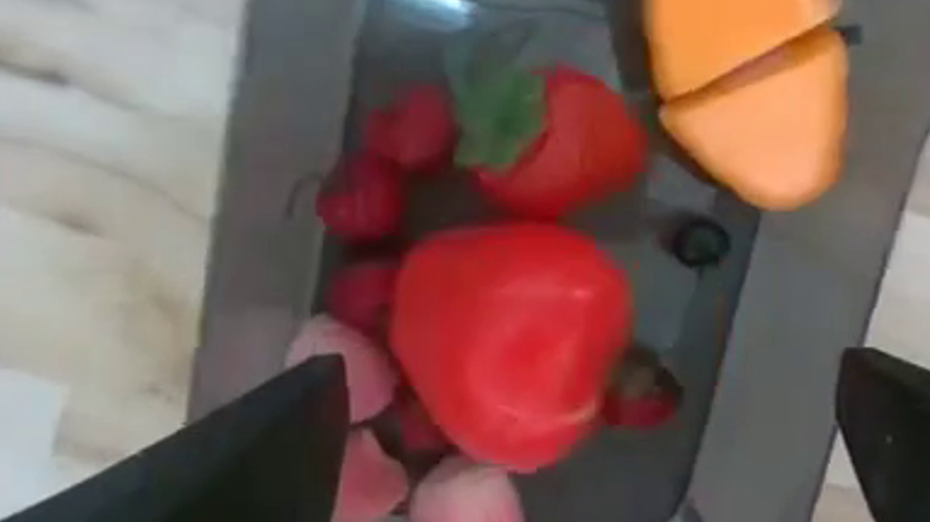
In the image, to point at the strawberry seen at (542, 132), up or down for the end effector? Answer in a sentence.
In the gripper's camera frame, the direction toward the strawberry seen at (542, 132) is up.
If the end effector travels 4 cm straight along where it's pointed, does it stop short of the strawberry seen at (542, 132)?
yes
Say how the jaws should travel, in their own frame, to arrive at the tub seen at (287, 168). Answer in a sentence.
Measured from the fingertips in the gripper frame, the tub seen at (287, 168) lies 7.4 cm to the left, 0.1 cm up and 11.1 cm forward.
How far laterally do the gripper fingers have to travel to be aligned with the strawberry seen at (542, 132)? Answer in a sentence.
The lateral offset of the strawberry seen at (542, 132) from the gripper fingertips is 0.6 cm to the left.
